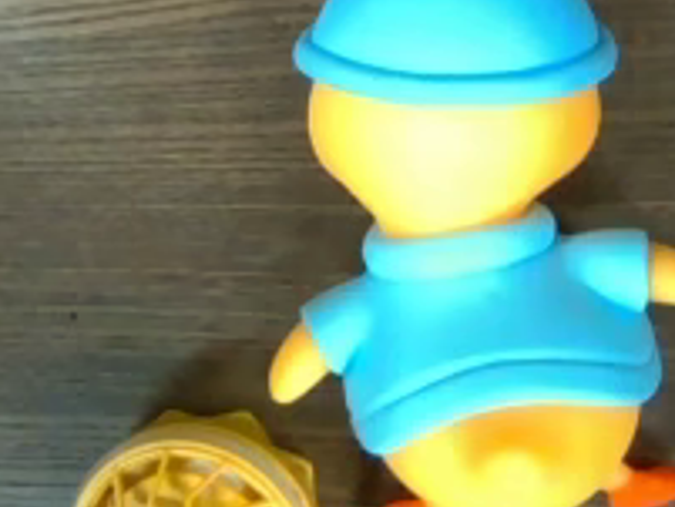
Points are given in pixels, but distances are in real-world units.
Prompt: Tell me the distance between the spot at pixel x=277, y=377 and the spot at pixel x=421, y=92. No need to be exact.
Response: 6 centimeters

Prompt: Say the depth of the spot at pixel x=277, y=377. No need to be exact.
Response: 21 centimeters

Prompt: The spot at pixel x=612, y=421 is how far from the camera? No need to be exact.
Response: 19 centimeters

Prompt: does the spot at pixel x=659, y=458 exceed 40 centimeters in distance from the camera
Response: Nope

